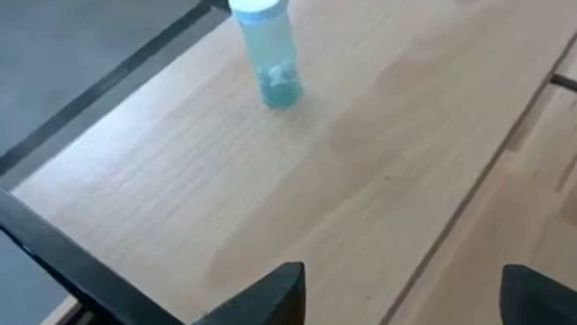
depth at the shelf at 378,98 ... 0.28 m
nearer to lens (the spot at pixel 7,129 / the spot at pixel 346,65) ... The spot at pixel 346,65
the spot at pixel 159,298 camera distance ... 0.23 m
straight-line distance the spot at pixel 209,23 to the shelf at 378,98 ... 1.91 m
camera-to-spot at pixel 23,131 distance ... 1.88 m
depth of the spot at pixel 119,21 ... 2.21 m
